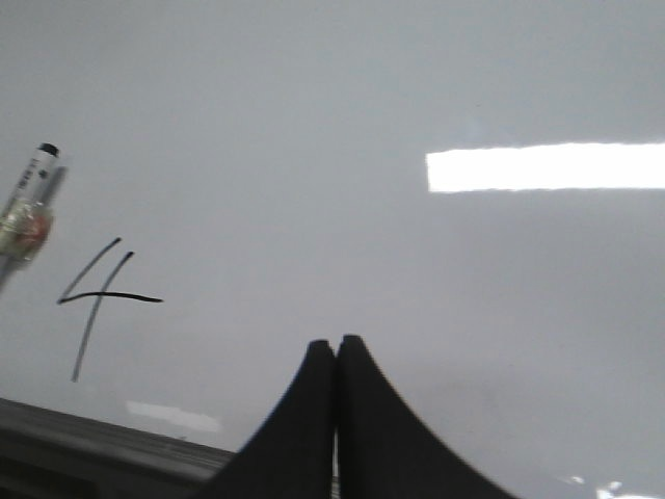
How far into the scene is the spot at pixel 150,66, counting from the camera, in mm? 441 mm
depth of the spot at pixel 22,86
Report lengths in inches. 19.3 in
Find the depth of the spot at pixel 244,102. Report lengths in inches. 15.3 in
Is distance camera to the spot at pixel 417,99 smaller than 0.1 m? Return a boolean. false
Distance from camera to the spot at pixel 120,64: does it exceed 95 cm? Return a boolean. false
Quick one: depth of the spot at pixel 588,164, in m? 0.281 m
